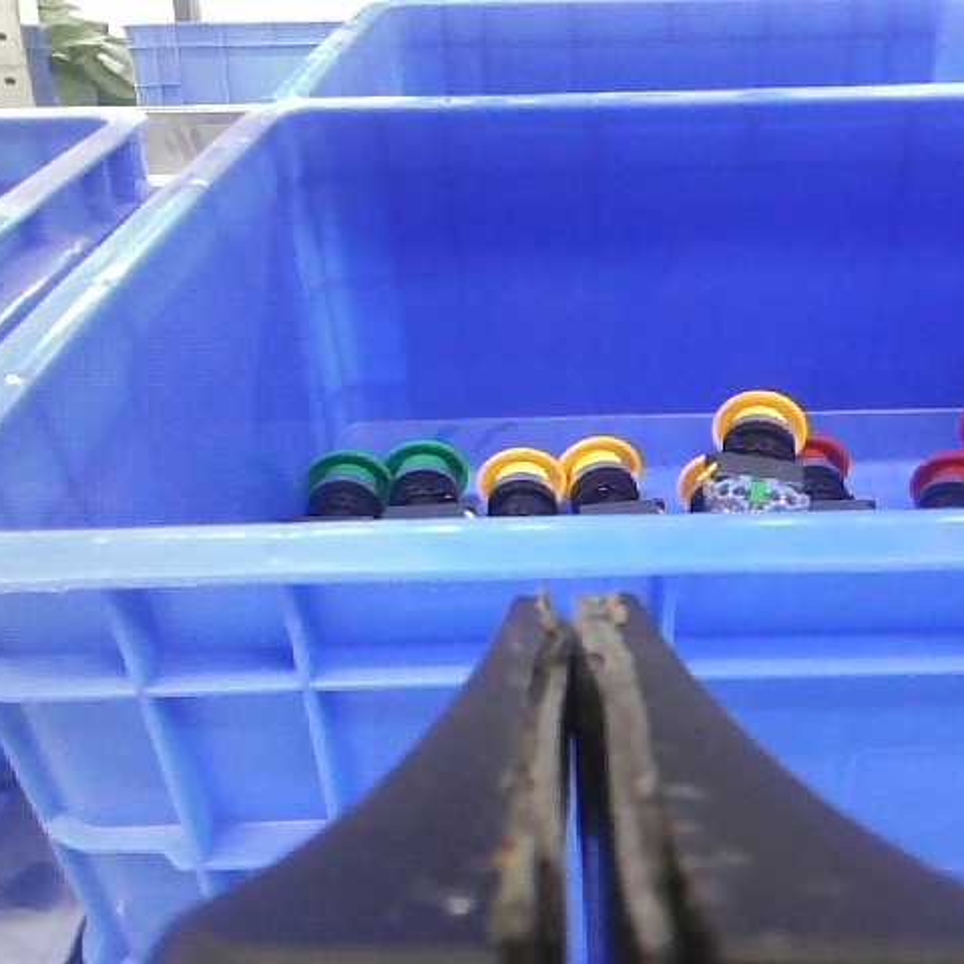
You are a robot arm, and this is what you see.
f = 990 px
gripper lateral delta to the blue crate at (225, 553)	left 5 centimetres
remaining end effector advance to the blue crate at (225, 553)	5 centimetres
